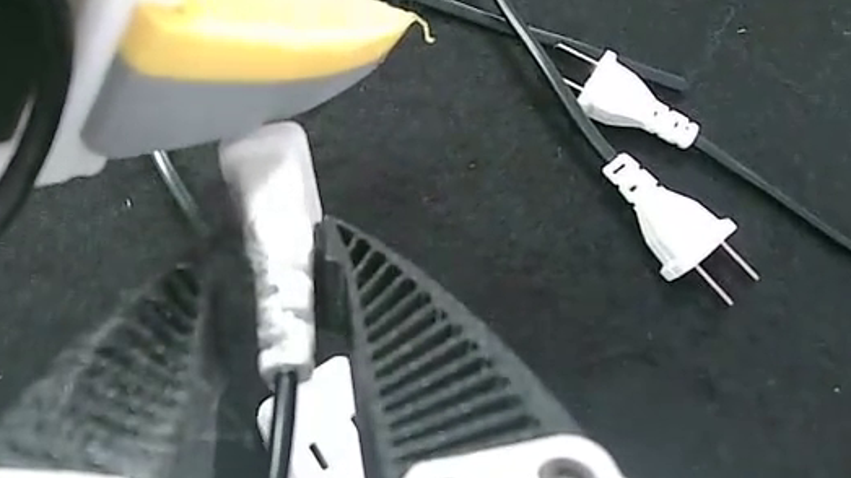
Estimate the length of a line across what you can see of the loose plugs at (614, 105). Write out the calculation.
Real size ≈ 1.9 cm
Endpoints: (600, 122), (638, 78)
Size in the image = √((638 − 600)² + (122 − 78)²) = 58 px
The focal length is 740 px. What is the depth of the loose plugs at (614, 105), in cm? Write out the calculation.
Distance from the camera = focal length × real size ÷ size in the image = 740 × 1.9 ÷ 58 = 24.2 cm
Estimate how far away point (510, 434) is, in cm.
8.3
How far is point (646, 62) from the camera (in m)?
0.257
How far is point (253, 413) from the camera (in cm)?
18.7
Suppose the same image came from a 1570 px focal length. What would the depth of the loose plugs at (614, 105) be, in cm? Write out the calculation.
Distance from the camera = focal length × real size ÷ size in the image = 1570 × 1.9 ÷ 58 = 51.4 cm
